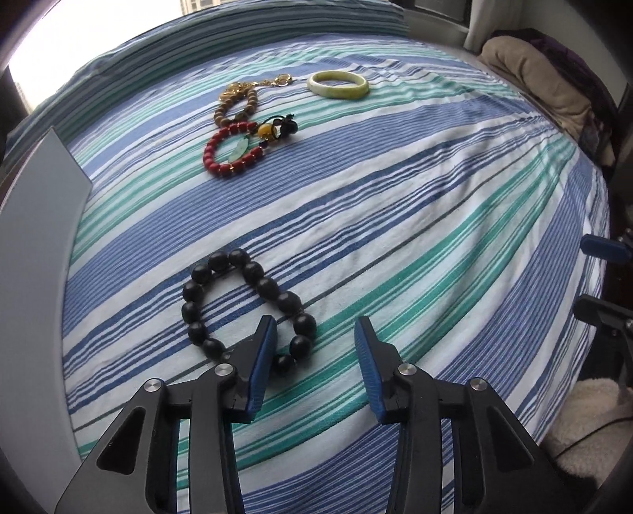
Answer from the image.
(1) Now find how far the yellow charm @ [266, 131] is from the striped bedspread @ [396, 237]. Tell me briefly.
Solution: I get 13.7cm.
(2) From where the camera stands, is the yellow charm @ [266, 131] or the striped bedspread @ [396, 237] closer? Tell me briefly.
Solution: the striped bedspread
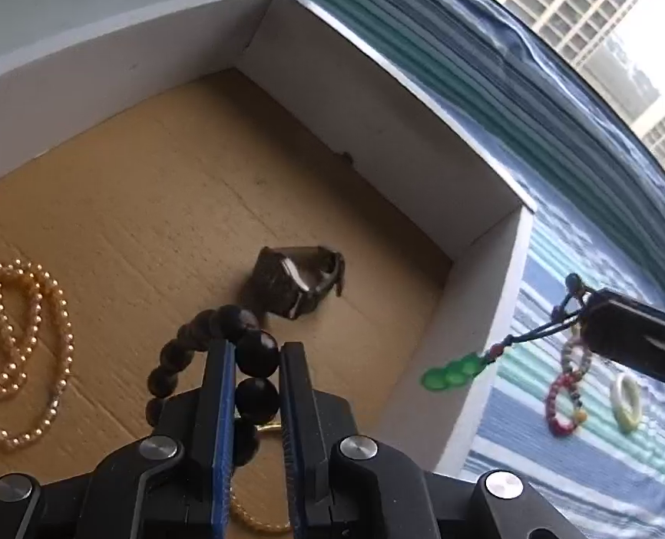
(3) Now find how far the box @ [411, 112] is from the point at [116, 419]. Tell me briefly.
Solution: I get 31.8cm.
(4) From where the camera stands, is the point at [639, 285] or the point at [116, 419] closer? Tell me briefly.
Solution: the point at [116, 419]
